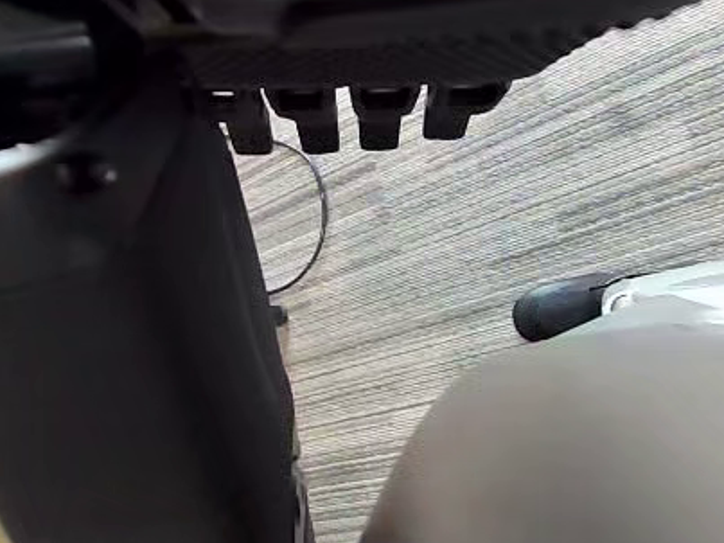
Is the gap between the camera and the surface at <275, 369> smaller than 4 cm? (Y/N)
=> N.
What distance separates the surface at <712, 247> from the surface at <721, 373>? Measure in cm. A rough figure will do.
=> 48 cm.
Length of the straight line joining the surface at <275, 369> and the surface at <173, 13>? Measure in cm. A rough figure will do.
=> 5 cm.
is the surface at <721, 373> behind the surface at <173, 13> depth-wise
(Y/N)
=> Y.
Given the surface at <227, 162> and the surface at <712, 247>, return the one closer to the camera.
=> The surface at <227, 162>.
